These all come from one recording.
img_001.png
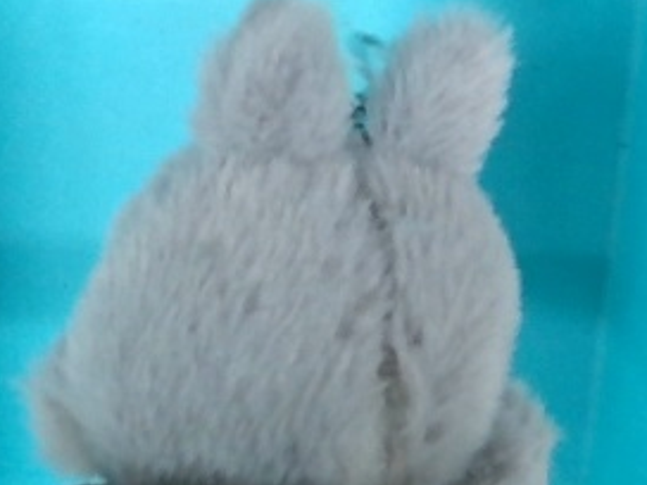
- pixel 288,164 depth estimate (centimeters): 13
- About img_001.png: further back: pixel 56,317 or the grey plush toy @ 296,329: pixel 56,317
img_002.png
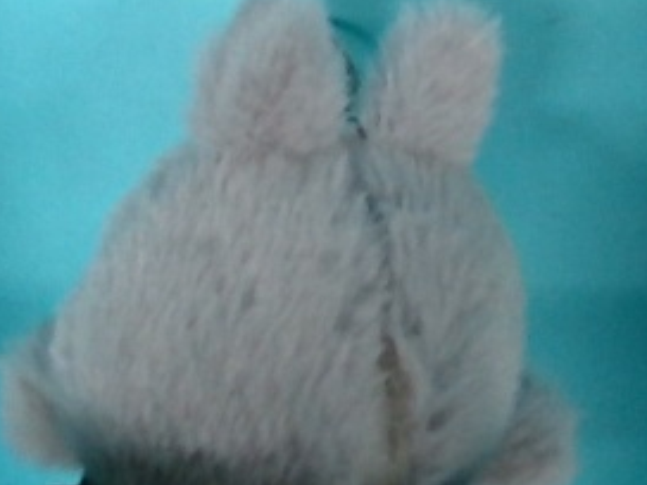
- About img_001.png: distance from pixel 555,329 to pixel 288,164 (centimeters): 20
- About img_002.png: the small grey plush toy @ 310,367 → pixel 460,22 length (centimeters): 6
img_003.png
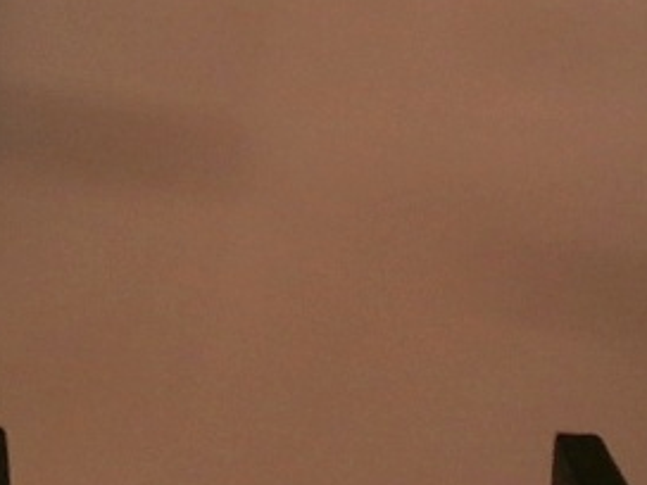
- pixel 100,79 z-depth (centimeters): 34
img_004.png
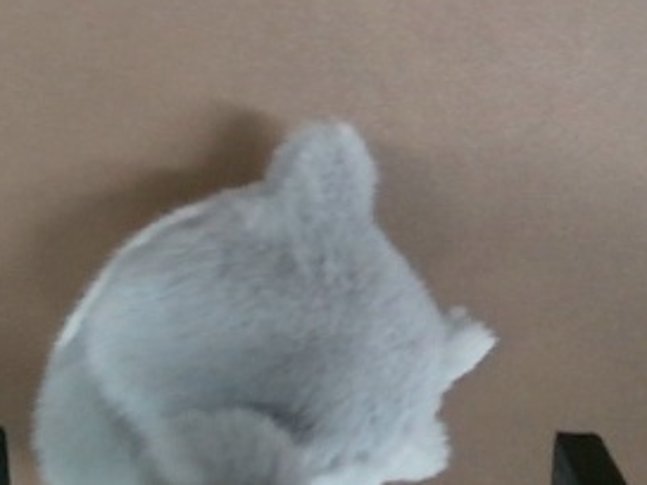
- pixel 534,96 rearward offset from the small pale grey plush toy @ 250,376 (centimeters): 7
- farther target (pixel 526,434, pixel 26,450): pixel 526,434
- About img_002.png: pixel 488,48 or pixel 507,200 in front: pixel 488,48
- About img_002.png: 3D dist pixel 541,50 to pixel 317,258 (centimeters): 8
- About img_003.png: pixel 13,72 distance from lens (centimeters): 34
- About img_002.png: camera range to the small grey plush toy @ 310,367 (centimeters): 12
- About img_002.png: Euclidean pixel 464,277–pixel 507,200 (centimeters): 7
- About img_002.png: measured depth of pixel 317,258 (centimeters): 12
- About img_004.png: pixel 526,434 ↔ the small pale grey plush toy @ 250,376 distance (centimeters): 12
